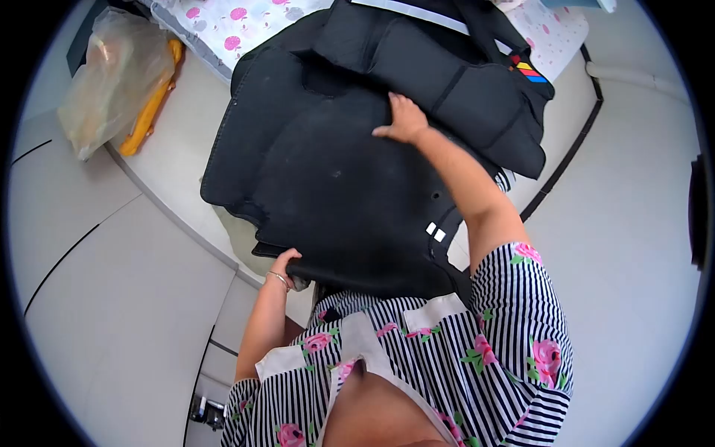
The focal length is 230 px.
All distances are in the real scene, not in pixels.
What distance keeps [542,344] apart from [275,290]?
47.6 cm

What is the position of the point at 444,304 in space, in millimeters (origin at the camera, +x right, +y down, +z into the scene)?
(108, 117, 257)

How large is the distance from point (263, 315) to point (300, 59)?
60.1 centimetres

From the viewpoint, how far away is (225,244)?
1199 millimetres

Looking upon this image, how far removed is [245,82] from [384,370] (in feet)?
2.02

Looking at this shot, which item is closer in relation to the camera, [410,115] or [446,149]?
[446,149]

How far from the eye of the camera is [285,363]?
0.793 ft

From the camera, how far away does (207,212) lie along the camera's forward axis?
109.5 cm

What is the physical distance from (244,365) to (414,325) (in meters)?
0.33

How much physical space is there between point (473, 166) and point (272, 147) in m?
0.49

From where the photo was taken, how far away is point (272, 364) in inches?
9.48

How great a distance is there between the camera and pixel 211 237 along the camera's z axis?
1136mm

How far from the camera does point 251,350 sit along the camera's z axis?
341 mm

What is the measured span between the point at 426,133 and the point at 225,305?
112.0 centimetres

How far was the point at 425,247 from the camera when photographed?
71.1 centimetres

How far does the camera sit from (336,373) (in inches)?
7.70

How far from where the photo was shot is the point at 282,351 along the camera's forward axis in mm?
257

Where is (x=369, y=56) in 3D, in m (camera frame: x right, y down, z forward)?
(0.026, -0.359, 0.442)

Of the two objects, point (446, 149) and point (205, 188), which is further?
point (205, 188)

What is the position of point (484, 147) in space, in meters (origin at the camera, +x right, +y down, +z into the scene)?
(0.374, -0.191, 0.588)
